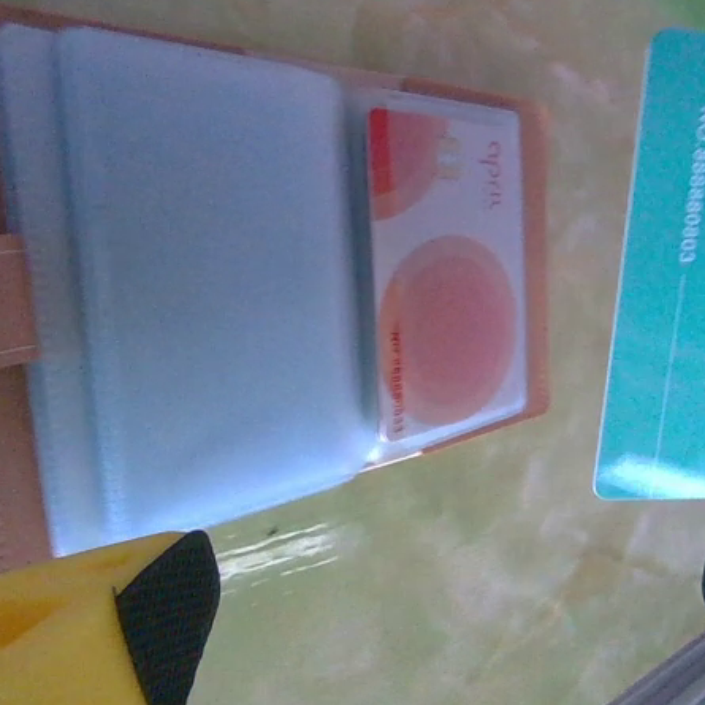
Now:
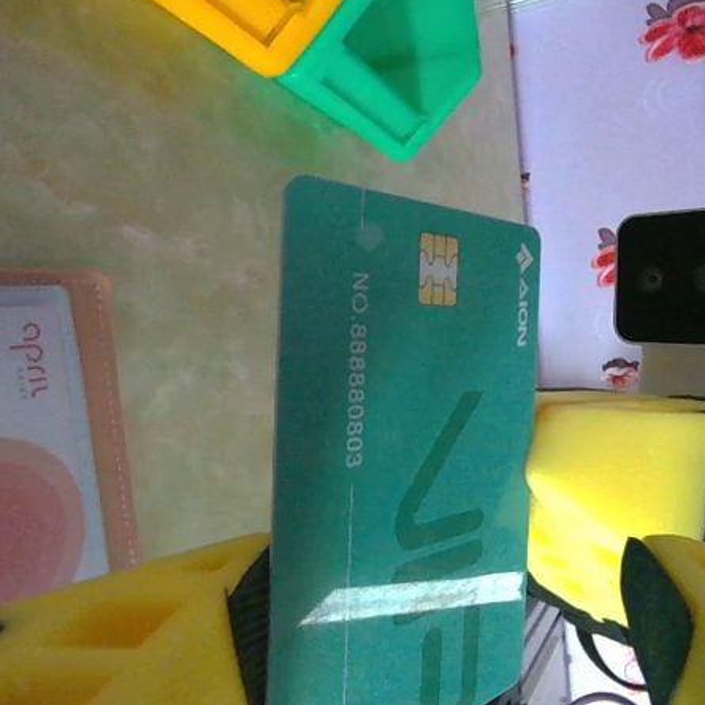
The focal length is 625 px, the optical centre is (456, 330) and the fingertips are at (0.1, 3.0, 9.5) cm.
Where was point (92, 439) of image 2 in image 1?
[524, 259]
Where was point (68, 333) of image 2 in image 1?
[517, 157]
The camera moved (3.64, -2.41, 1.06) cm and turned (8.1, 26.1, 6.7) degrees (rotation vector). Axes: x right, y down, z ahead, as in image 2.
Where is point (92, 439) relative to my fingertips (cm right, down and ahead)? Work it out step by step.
Same point in image 1: (524, 259)
Lens distortion: small
With the camera's turn undone = (524, 259) rotated by (-8.1, -26.1, -6.7) degrees = (226, 357)
Parallax in x = 226 - 92 = 134 px
Pixels from centre = 226 - 456 = -230 px
Depth = (focal length * move right - pixels from centre * move ahead) / parallax = (625 * 3.64 - (-230) * 1.06) / 134 = (2275 - (-243.8)) / 134 = 2518.8 / 134 = 18.8 cm
Right of the camera: about -11.1 cm
Down from the camera: about 3.3 cm
Offset = (right, down, depth) - fingertips = (-11.1, 3.3, 18.8) - (0.1, 3.0, 9.5) = (-11.2, 0.3, 9.3) cm
If I closed now, would that point be between the fingertips? no
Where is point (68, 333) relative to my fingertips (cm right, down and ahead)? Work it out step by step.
Same point in image 1: (517, 157)
Lens distortion: small
With the camera's turn undone = (517, 157) rotated by (-8.1, -26.1, -6.7) degrees = (208, 253)
Parallax in x = 208 - 68 = 140 px
Pixels from centre = 208 - 456 = -248 px
Depth = (focal length * move right - pixels from centre * move ahead) / parallax = (625 * 3.64 - (-248) * 1.06) / 140 = (2275 - (-262.88)) / 140 = 2537.88 / 140 = 18.1 cm
Right of the camera: about -11.4 cm
Down from the camera: about 0.1 cm
Offset = (right, down, depth) - fingertips = (-11.4, 0.1, 18.1) - (0.1, 3.0, 9.5) = (-11.5, -2.9, 8.6) cm
If I closed now, would that point be between the fingertips? no
